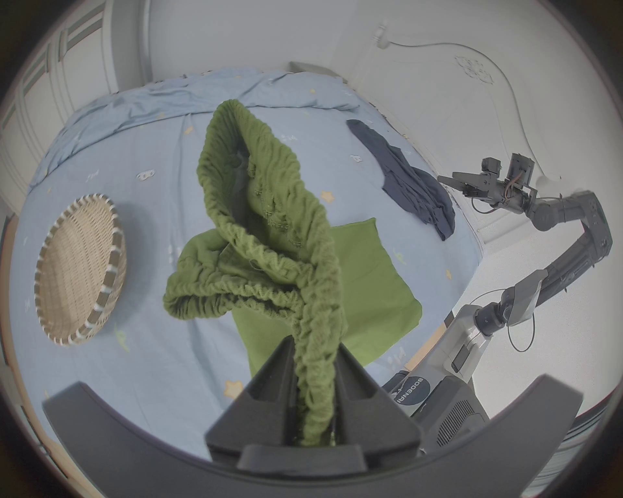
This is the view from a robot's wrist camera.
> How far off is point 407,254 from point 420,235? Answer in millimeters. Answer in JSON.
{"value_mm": 113}
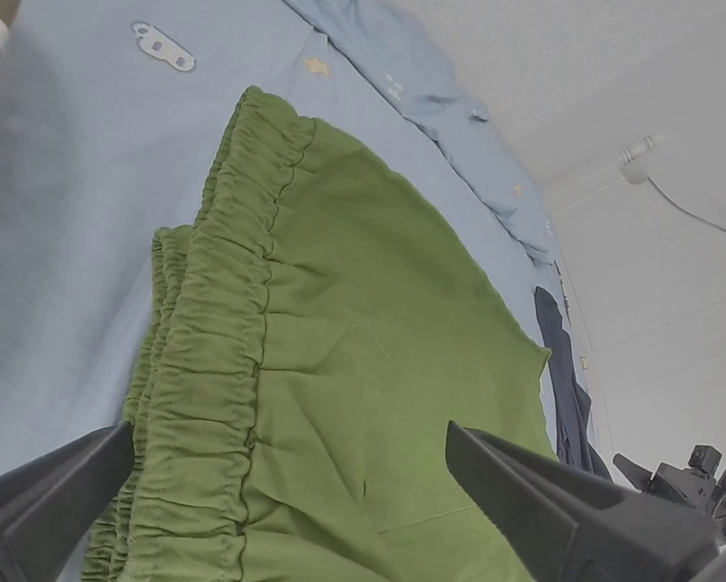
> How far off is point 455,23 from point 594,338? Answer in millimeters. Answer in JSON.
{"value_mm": 1277}
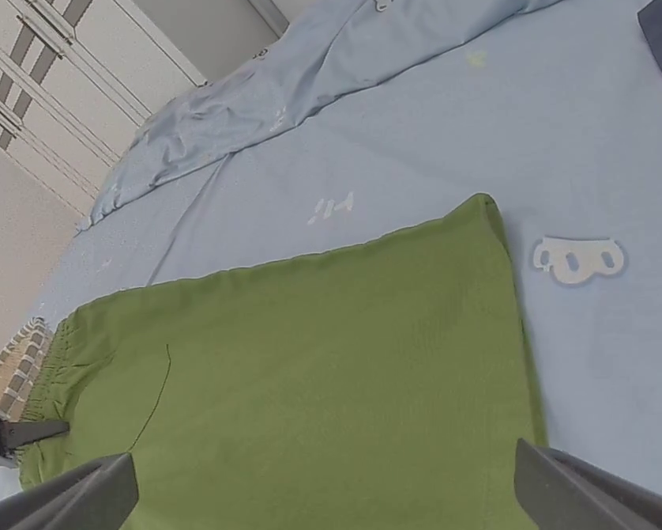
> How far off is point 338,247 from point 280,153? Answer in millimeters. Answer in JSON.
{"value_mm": 255}
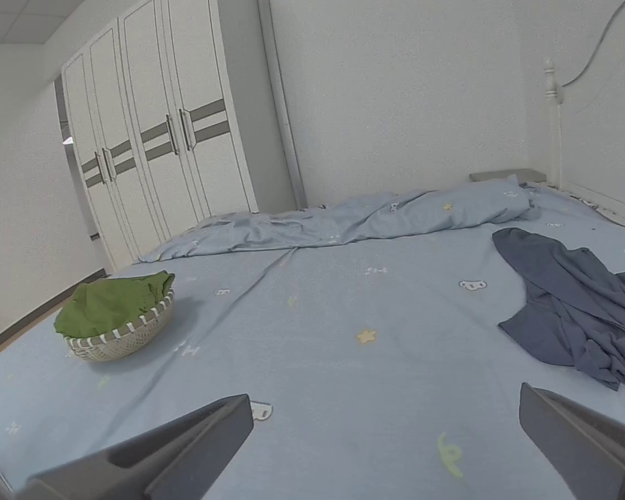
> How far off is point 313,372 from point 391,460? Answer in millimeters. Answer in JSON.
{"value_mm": 177}
